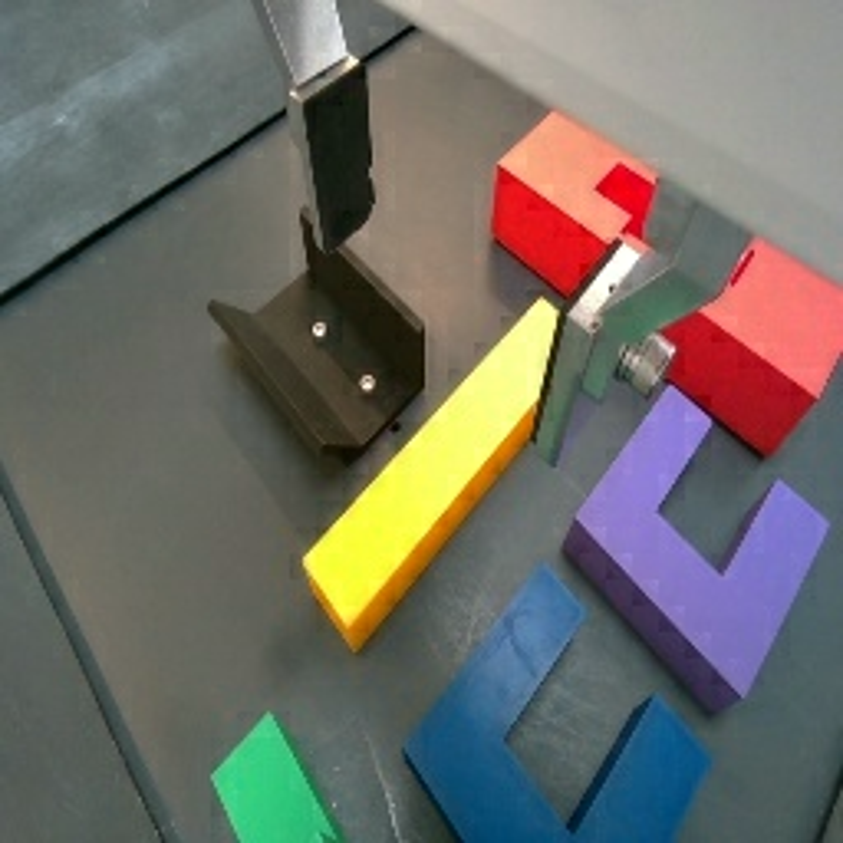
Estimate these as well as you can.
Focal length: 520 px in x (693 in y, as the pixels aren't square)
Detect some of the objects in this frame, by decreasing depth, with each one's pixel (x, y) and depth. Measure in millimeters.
1. black metal bracket: [337, 350]; 361 mm
2. red block: [564, 192]; 359 mm
3. red block: [765, 350]; 298 mm
4. yellow rectangular block: [370, 558]; 263 mm
5. purple U-shaped block: [716, 630]; 254 mm
6. blue U-shaped block: [643, 788]; 223 mm
7. green block: [265, 791]; 210 mm

